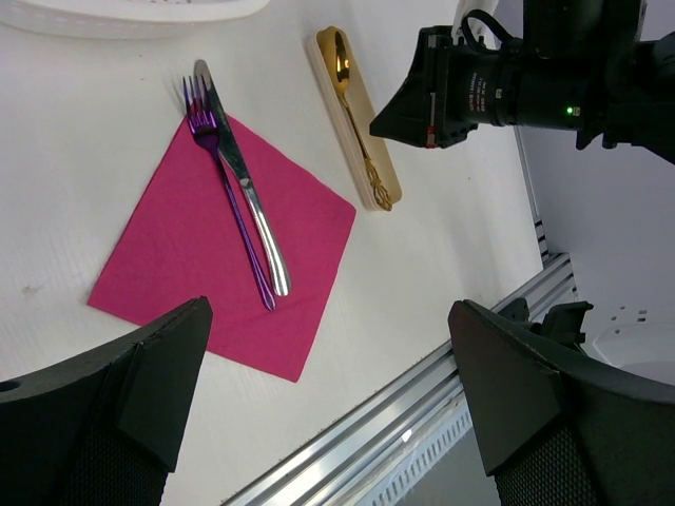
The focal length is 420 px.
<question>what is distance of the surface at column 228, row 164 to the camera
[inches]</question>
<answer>14.6in</answer>
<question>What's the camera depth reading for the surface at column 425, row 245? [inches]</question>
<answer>21.4in</answer>
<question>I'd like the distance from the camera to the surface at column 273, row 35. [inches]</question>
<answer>16.3in</answer>
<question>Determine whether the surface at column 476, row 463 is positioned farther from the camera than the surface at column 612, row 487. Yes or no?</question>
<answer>yes</answer>
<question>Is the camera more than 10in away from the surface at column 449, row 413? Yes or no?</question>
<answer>yes</answer>
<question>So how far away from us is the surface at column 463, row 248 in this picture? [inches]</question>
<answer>23.4in</answer>
